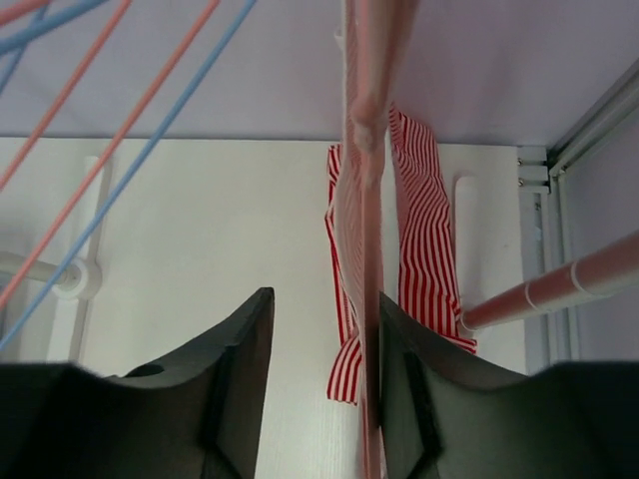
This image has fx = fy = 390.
Along the viewing direction, how far away is pixel x=214, y=420? Report lengths in cm. Roughly is fine. Return JSON. Answer: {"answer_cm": 6}
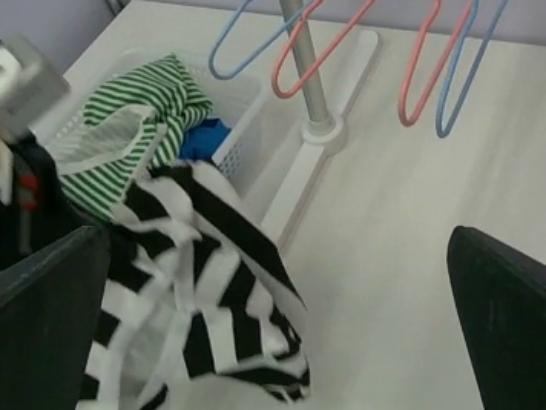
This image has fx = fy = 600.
Along the viewing direction, how far away is pixel x=49, y=135? Report lengths in cm. Roughly is fine. Return JSON. Answer: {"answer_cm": 76}
